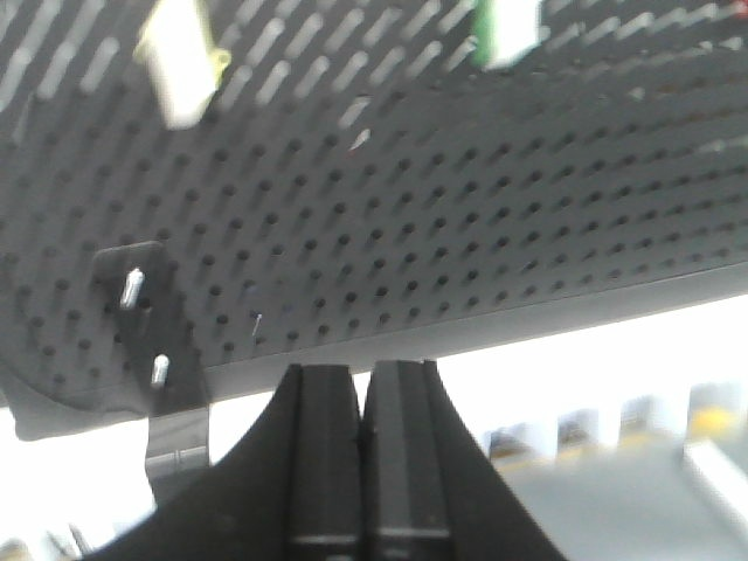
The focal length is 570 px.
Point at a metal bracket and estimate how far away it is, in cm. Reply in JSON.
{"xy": [133, 274], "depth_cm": 26.1}
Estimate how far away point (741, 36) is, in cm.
27.4
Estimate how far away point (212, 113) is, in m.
0.242
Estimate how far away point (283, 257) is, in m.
0.276
